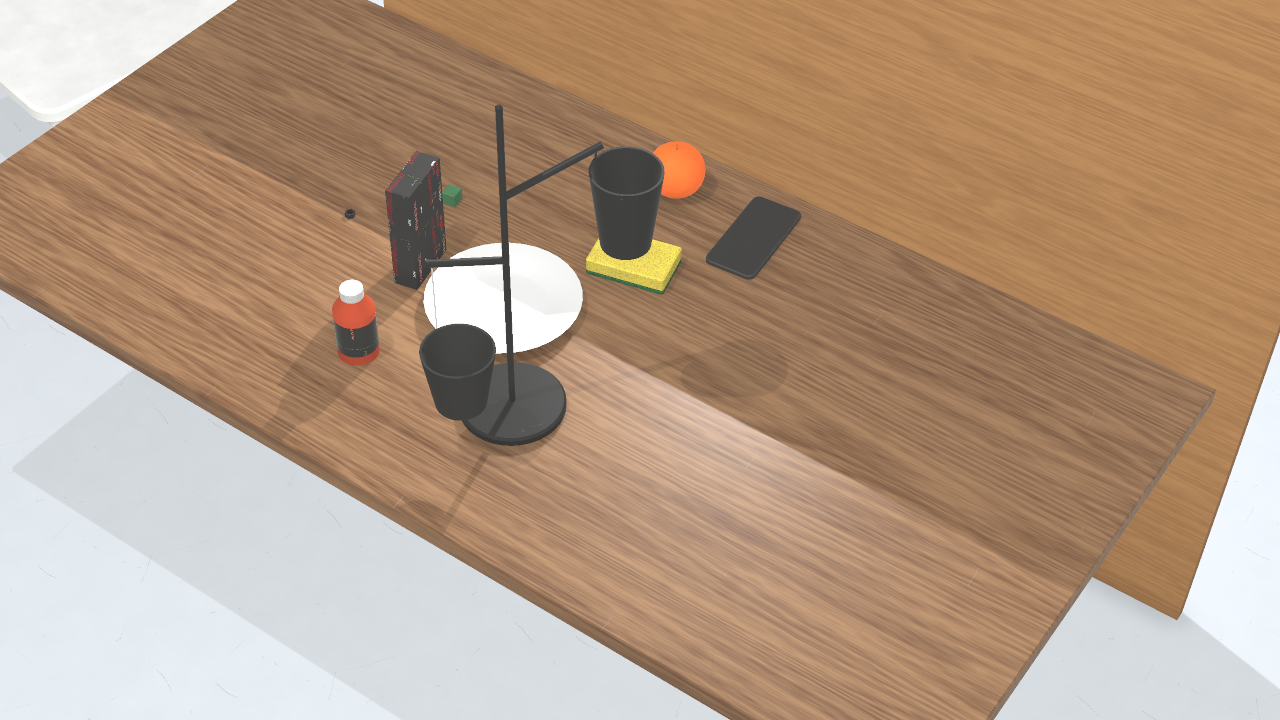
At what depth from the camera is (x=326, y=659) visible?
3.099 metres

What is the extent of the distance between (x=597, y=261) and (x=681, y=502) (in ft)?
1.342

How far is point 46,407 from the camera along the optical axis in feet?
11.353

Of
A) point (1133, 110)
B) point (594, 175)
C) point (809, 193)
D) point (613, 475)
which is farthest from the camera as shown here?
point (809, 193)

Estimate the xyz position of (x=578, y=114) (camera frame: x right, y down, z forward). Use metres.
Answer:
(-0.090, -0.359, 2.902)

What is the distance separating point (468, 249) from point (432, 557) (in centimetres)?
75.0

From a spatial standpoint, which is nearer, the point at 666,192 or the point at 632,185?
the point at 632,185

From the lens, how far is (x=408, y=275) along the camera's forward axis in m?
2.626

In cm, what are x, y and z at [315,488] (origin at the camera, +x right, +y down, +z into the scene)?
(-54.6, 21.6, 334.1)

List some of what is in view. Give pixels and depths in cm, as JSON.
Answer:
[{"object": "cube", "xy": [452, 195], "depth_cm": 274.2}, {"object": "phone", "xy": [753, 238], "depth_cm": 270.9}]

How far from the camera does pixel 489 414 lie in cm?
246.8

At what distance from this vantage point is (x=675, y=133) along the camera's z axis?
319.0 centimetres

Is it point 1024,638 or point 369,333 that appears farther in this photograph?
point 369,333

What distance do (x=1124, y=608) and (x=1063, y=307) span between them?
1.880ft

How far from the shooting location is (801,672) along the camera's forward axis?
2.222 m

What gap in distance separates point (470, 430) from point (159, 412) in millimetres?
1178

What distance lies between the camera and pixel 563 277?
103.95 inches

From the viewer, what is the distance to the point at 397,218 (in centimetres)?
255.8
